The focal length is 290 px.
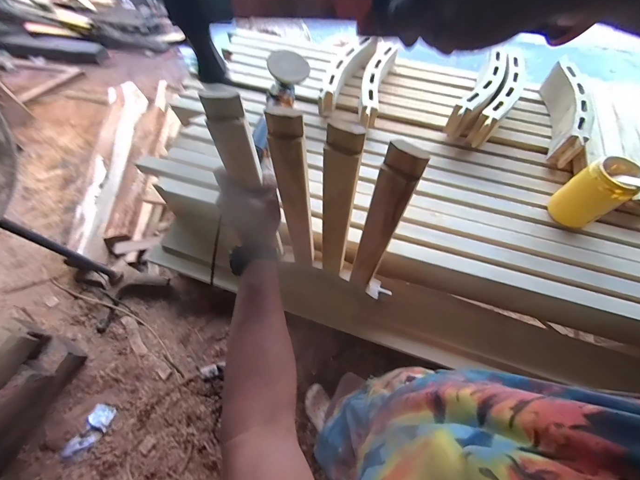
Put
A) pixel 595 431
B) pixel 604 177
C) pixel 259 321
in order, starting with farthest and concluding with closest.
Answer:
1. pixel 604 177
2. pixel 259 321
3. pixel 595 431

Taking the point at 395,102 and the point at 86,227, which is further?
the point at 86,227

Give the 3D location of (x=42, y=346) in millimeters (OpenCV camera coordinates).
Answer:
(-1220, 469, 1263)

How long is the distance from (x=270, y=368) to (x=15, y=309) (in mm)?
1823

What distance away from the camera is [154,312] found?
1484 mm

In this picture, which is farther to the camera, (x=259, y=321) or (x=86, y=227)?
(x=86, y=227)

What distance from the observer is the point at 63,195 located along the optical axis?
1777mm

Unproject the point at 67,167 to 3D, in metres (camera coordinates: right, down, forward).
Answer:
(-1.685, -0.482, 1.904)

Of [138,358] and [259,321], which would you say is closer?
[259,321]

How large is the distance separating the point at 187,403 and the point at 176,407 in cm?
5.0

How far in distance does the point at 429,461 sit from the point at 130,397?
1531mm

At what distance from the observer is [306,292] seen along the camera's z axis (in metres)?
0.679

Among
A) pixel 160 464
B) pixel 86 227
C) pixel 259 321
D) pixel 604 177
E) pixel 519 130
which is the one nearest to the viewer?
pixel 259 321

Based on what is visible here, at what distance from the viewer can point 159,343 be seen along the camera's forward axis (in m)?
1.404

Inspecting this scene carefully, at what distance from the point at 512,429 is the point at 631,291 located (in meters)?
0.566

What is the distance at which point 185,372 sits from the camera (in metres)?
1.351

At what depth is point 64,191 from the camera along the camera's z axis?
1.793m

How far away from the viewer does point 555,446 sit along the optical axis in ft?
0.716

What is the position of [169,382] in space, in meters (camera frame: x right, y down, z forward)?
(-0.694, 0.657, 1.328)

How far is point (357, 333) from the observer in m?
0.675

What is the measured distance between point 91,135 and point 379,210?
250.7 cm

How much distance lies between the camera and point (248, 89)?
866mm

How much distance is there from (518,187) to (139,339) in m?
1.663
